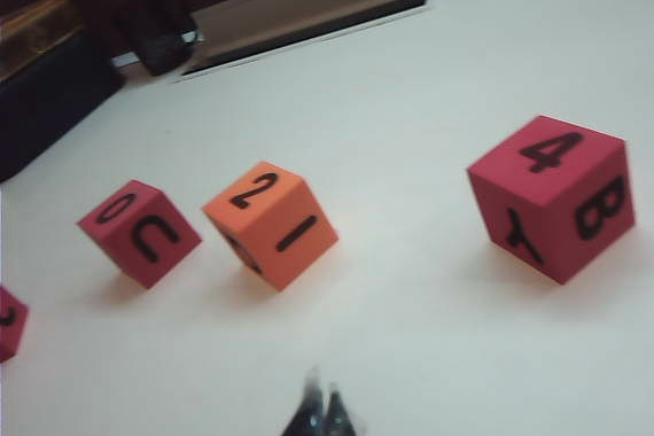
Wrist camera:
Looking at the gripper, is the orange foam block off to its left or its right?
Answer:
left
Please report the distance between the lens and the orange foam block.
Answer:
29.9 centimetres
